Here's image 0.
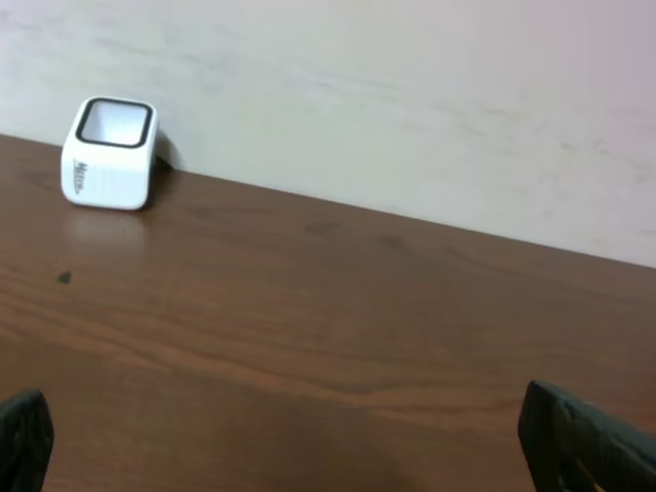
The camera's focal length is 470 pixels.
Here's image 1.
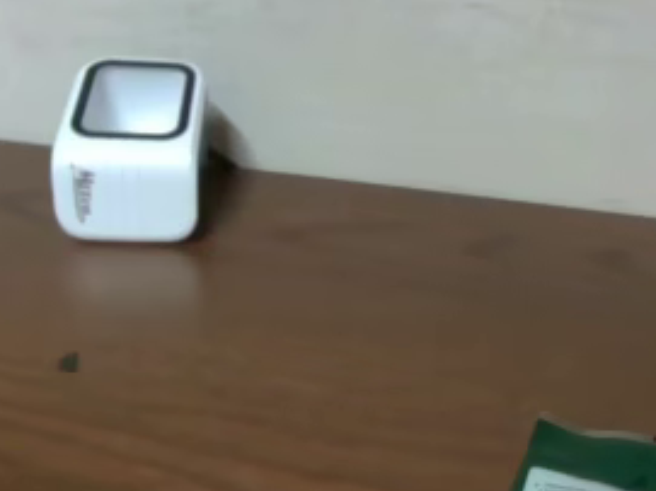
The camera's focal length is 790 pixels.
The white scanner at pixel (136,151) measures 3.4in across.
